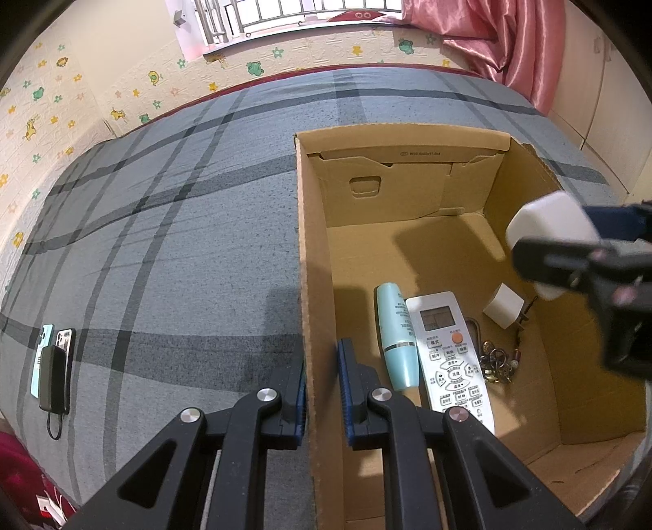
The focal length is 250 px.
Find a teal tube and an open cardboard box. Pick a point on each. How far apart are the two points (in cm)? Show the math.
Teal tube: at (397, 334), depth ≈ 17.9 cm
Open cardboard box: at (404, 131), depth ≈ 17.6 cm
Difference across the image ≈ 16.8 cm
Depth difference = 17.9 − 17.6 = 0.3 cm
Distance = √(difference across the image² + depth difference²) = √(16.8² + 0.3²) = 16.8 cm
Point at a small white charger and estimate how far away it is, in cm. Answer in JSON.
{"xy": [504, 306], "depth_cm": 17.4}
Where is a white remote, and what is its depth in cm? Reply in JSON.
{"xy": [448, 351], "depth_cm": 17.1}
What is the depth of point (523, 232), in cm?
8.3
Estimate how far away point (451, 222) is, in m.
0.254
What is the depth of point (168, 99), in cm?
86.6
